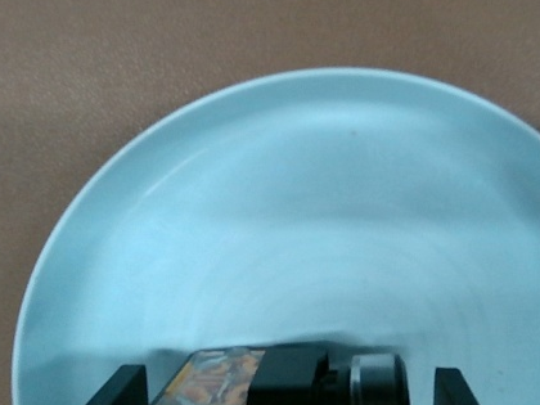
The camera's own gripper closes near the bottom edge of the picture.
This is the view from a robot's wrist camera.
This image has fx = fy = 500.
(1) In the image from the wrist camera, what shift lines the gripper up on the light blue plate at 364,207? In cm, please. Use a full sentence.
Solution: For the TCP to aim directly at the light blue plate at 364,207, the required in-plane correction is 2.3 centimetres to the right and 6.3 centimetres up.
(2) Estimate the camera's range to the light blue plate at 364,207. In cm, please. Use a full sentence.
Solution: The light blue plate at 364,207 sits 14.9 centimetres from the camera.
